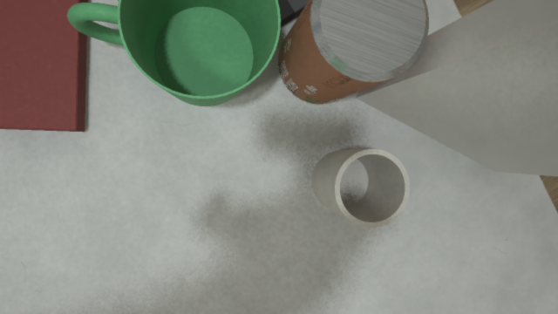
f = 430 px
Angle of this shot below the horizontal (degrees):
81
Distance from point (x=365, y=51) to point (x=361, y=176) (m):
0.14
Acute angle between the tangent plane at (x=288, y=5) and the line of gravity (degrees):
90
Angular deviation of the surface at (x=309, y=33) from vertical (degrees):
1
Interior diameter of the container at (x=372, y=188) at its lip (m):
0.04
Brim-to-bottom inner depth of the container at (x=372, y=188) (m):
0.07
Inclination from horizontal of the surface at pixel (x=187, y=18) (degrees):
0
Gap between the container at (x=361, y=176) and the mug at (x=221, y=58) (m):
0.08
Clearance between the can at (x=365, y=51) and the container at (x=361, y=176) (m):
0.04
